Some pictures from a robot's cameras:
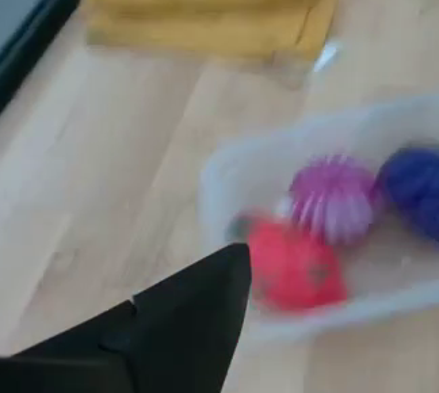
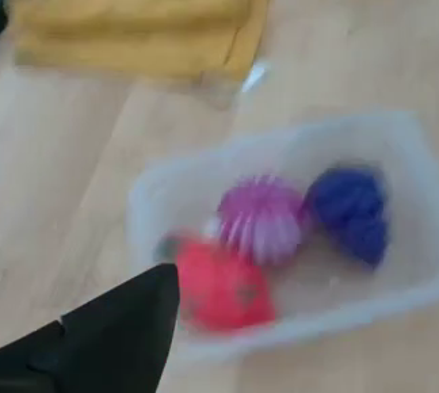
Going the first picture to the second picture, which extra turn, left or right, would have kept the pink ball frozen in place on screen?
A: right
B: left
B

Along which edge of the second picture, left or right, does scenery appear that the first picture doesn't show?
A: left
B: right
B

